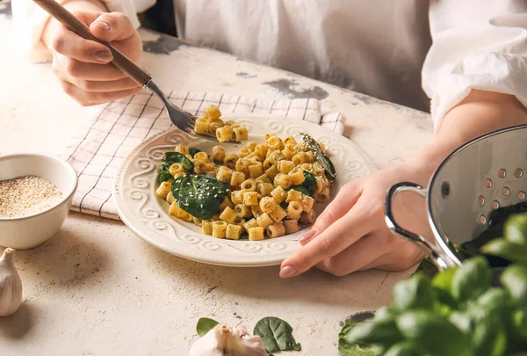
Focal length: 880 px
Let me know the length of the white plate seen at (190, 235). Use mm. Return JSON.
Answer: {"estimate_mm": 256}
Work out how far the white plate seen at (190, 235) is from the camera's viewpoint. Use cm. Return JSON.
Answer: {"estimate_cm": 83.5}
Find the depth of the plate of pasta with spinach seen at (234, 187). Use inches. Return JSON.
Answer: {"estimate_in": 35.6}
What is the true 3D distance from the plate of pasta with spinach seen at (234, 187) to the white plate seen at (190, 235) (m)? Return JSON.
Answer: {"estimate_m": 0.091}
